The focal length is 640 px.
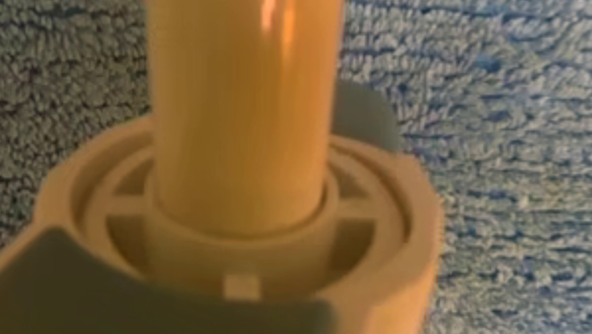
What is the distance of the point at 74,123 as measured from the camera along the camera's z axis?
4.00 inches

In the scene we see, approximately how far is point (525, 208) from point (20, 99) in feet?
0.281

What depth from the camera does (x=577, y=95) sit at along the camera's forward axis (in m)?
0.105

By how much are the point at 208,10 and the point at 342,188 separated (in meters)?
0.031

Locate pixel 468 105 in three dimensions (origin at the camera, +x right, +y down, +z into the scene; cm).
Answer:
(2.7, -1.0, 10.5)

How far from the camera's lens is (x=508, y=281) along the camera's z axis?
0.118 metres

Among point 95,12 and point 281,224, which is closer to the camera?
point 281,224

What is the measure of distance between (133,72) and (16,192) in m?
0.031

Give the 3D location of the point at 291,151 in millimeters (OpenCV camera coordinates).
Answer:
(-1, -2, 73)

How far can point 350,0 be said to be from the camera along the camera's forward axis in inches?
3.83

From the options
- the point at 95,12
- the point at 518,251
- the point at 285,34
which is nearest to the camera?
the point at 285,34

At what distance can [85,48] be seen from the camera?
97mm

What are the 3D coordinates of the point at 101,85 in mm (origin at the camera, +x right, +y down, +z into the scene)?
(-31, -13, 99)

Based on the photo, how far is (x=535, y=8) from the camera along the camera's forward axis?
99mm

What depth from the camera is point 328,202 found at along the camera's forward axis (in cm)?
8.1

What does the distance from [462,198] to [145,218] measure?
5.8 centimetres

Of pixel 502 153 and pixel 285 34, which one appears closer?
pixel 285 34

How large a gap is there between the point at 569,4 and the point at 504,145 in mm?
23

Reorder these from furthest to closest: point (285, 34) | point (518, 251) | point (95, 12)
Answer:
point (518, 251) → point (95, 12) → point (285, 34)

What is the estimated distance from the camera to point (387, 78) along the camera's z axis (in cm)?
10.2

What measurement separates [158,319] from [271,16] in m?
0.033

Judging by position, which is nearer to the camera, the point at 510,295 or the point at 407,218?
the point at 407,218

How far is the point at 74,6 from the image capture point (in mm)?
94
